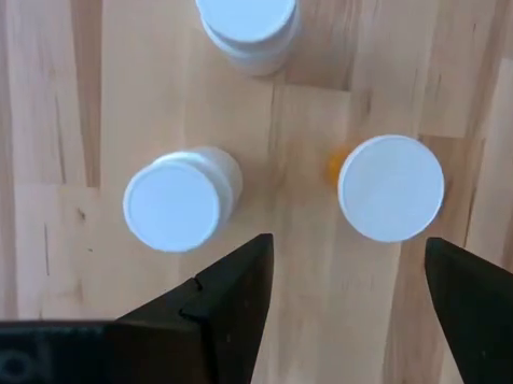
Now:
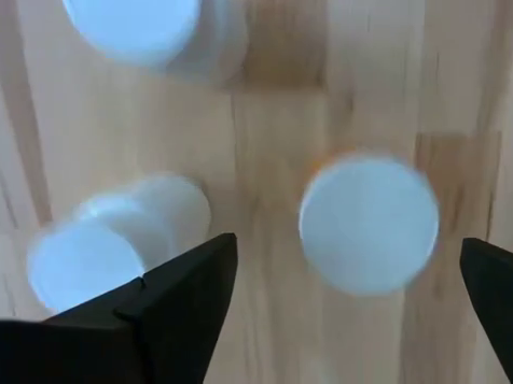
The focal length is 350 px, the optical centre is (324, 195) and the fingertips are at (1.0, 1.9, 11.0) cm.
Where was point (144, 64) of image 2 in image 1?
[232, 50]
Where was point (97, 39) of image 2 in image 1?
[214, 26]
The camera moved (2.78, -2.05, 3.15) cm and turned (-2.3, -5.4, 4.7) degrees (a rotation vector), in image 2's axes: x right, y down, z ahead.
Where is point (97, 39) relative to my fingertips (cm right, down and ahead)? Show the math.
Match in image 1: (214, 26)
Lens distortion: small
Without the rotation = (214, 26) rotated by (2.3, 5.4, -4.7) degrees = (234, 21)
Shift in x = 234 - 97 = 137 px
Pixels from centre = 234 - 324 = -90 px
Depth = (focal length × move right - pixels from centre × move ahead) / shift = (350 × 2.78 - (-90) × 3.15) / 137 = (973 - (-283.5)) / 137 = 1256.5 / 137 = 9.2 cm
Right of the camera = (x - centre x) × depth / focal length = (97 - 324) × 9.2 / 350 = -6.0 cm
Down from the camera = (y - centre y) × depth / focal length = (39 - 195) × 9.2 / 350 = -4.1 cm
From the fingertips = (right, down, depth) - fingertips = (-6.0, -4.1, 9.2) - (1.0, 1.9, 11.0) = (-7.0, -6.0, -1.8) cm
Is that point where the fingertips would close? no
